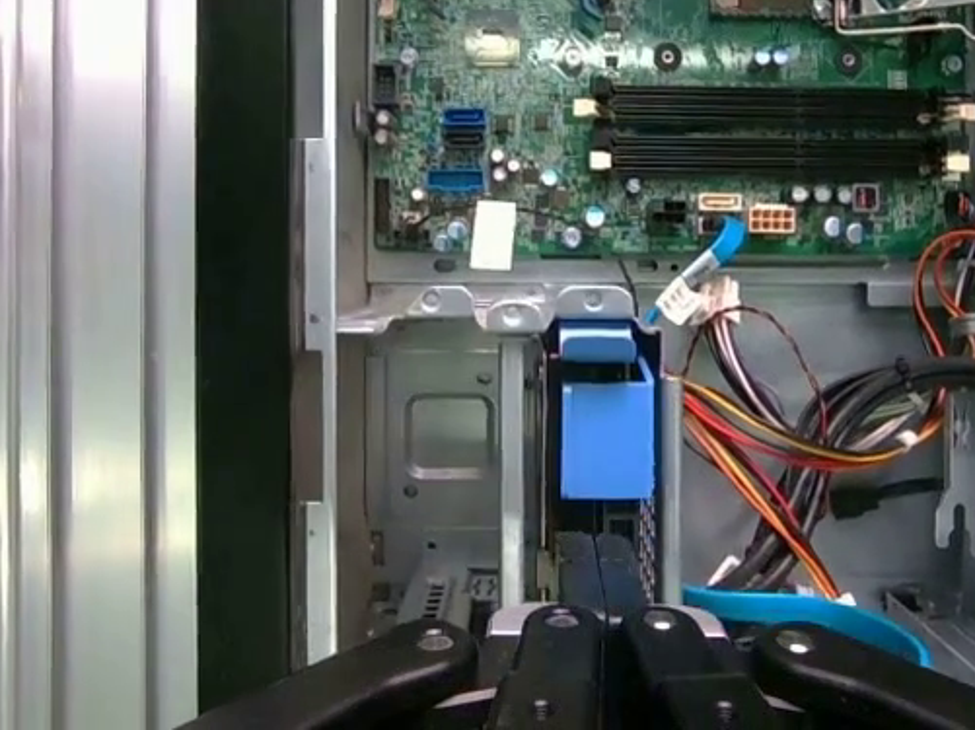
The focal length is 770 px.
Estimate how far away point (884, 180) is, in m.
0.32
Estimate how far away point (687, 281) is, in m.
0.27
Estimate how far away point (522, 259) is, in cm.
31.8
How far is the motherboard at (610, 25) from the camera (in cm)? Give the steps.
Actual span ≈ 22.8 cm
Opposite edges: (375, 24), (939, 27)
Apparent span = sqrt((939 - 375)^2 + (27 - 24)^2) = 564 px
Distance from the camera = focal length * actual span / apparent span = 770 * 22.8 / 564 = 31.1 cm
